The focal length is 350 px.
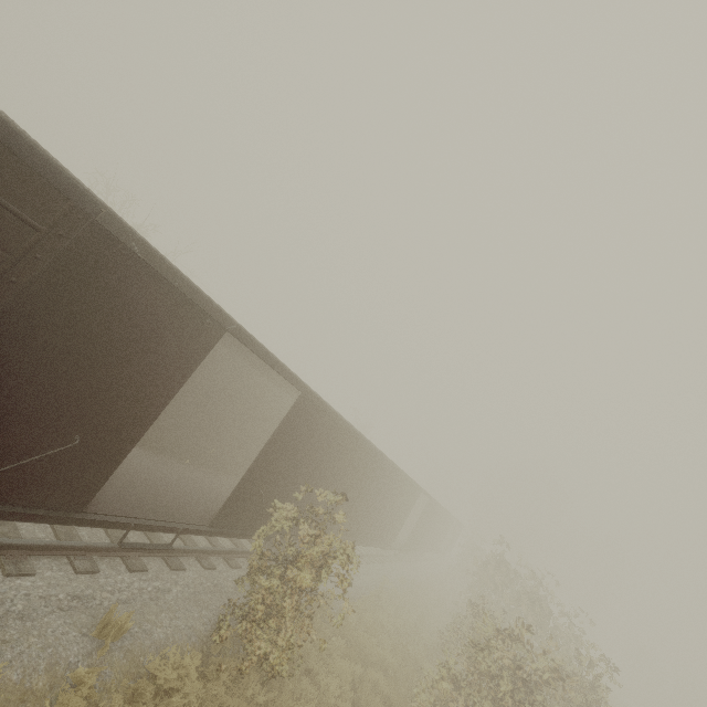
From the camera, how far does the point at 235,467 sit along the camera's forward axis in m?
12.4

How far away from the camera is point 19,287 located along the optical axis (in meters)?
3.74

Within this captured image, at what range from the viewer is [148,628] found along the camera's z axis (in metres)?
6.02

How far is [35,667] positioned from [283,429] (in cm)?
490

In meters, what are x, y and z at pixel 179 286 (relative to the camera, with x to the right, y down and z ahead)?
(-2.41, -0.92, 4.89)

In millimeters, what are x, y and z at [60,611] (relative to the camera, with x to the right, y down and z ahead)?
(-4362, 3837, 5258)

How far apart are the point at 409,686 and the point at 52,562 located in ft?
33.2

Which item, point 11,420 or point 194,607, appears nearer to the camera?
point 11,420

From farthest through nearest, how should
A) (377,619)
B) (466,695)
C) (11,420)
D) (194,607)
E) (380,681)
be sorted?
(377,619), (380,681), (466,695), (194,607), (11,420)

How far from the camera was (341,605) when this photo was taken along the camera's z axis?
1238cm

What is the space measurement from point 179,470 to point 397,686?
26.5ft

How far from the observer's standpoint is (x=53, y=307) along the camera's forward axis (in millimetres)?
4004

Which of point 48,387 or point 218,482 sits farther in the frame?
point 218,482

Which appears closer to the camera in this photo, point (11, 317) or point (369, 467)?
point (11, 317)

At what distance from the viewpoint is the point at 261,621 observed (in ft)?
22.3

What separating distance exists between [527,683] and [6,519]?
35.9 feet

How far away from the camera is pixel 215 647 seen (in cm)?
670

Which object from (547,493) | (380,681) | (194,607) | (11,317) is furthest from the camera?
(547,493)

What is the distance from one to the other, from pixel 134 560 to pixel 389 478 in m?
10.1

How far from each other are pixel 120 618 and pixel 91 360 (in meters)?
3.98

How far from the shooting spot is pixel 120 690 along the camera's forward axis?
16.4ft
